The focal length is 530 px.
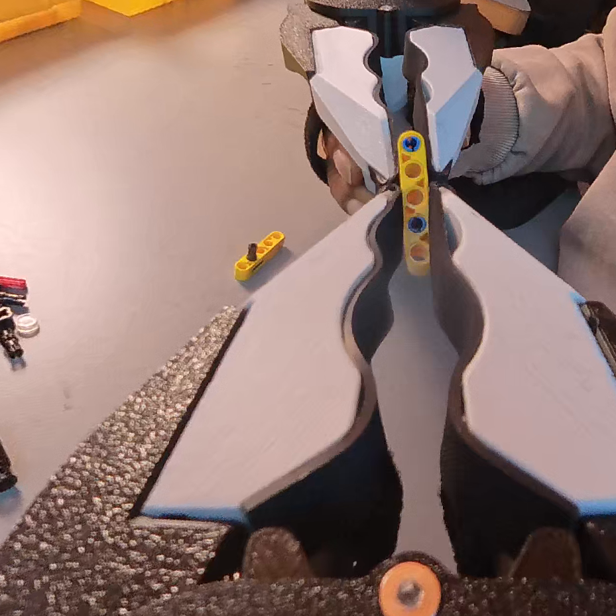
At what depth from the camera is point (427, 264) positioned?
0.506ft

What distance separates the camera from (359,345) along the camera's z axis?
9.2cm

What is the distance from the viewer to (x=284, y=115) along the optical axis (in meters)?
0.42

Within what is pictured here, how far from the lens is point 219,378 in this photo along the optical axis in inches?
3.44

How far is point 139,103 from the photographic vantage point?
0.40 meters

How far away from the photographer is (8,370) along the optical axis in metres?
0.25

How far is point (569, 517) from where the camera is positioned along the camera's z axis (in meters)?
0.06

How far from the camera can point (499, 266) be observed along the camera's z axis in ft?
0.33
